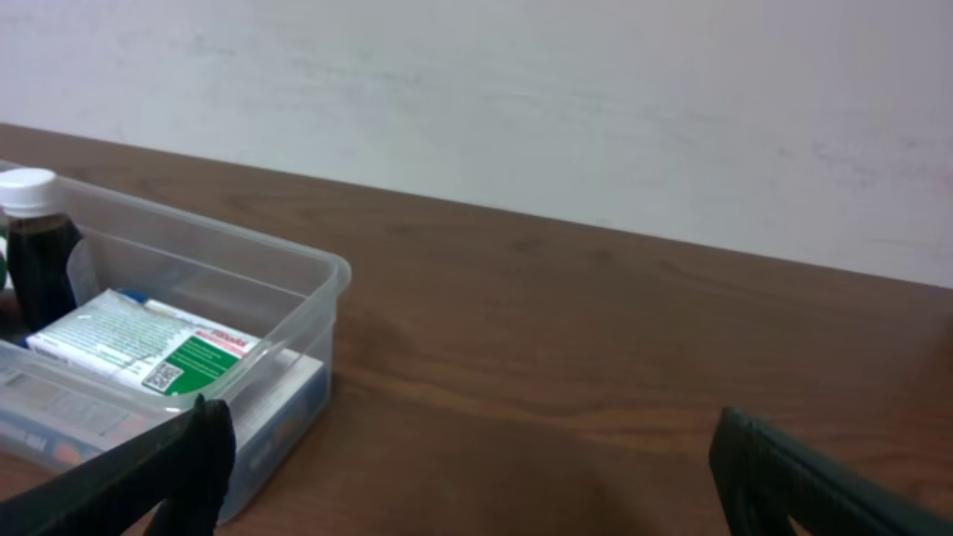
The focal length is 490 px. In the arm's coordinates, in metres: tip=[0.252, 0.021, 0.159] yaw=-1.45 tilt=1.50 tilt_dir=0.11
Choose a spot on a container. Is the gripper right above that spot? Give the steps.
Container: at (236, 276)
Spot straight below the gripper: below the picture
Error right in the picture ≈ -0.150 m
Error up in the picture ≈ 0.208 m
Picture right, in the arm's axes = (cos(yaw), sin(yaw)) = (cos(-1.45), sin(-1.45)) = (0.121, -0.993)
Picture up, in the arm's axes = (-sin(yaw), cos(yaw)) = (0.993, 0.121)
Move = error right · picture right + error up · picture up = -0.150 · (0.121, -0.993) + 0.208 · (0.993, 0.121) = (0.188, 0.174) m
New position = tip + move = (0.252, 0.021) + (0.188, 0.174) = (0.440, 0.195) m
Length of the move = √(0.188² + 0.174²) = 0.256 m
Lined up (within 0.02 m)? 0.256 ≥ 0.02, so no
